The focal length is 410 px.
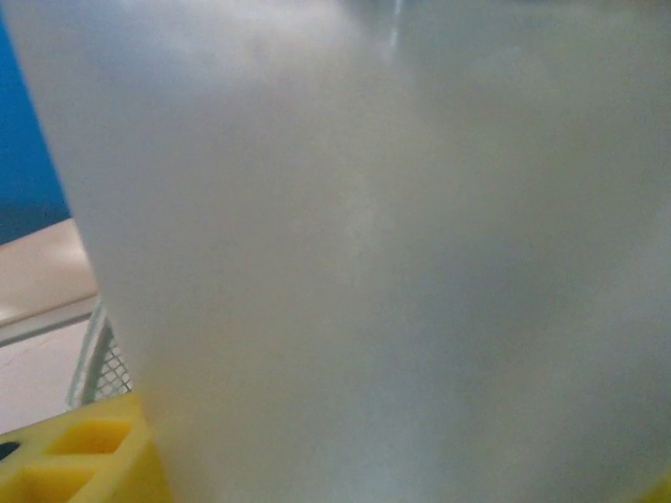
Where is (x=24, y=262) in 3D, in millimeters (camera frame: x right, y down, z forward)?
(-338, 12, 446)

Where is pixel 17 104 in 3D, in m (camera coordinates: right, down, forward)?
(-0.210, -0.098, 0.271)

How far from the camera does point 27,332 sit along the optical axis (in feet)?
1.775

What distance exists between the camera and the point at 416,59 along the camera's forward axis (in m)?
0.114

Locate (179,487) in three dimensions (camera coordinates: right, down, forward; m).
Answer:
(-0.021, 0.033, 0.057)

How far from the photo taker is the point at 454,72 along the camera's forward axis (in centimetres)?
11.4

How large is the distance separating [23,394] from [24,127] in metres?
0.375

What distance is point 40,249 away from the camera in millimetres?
429

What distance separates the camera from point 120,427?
0.069 m

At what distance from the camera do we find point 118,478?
0.188ft

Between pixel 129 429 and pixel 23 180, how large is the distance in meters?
0.358

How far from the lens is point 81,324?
51.1 cm

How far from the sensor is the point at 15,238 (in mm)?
405

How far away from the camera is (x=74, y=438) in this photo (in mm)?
65

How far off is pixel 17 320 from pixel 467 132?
0.663m

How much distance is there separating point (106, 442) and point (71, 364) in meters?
0.522
